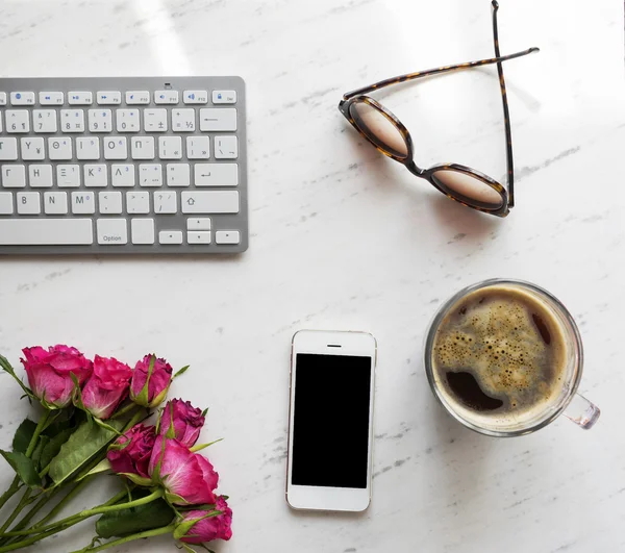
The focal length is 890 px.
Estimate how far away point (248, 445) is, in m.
0.62
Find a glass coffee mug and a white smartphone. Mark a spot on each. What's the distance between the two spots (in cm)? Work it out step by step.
Glass coffee mug: at (506, 360), depth ≈ 57.0 cm
White smartphone: at (330, 420), depth ≈ 60.9 cm
Offset across the image ≈ 12.1 cm
Depth offset = 60.9 - 57.0 = 3.9 cm
Straight-line distance = sqrt(offset across the image^2 + depth offset^2) = sqrt(12.1^2 + 3.9^2) = 12.7 cm
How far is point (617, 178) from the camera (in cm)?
61.5
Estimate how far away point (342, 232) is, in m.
0.61
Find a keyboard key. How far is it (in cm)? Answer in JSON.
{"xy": [209, 202], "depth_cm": 60.3}
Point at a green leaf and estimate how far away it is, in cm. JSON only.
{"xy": [135, 518], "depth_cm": 58.6}
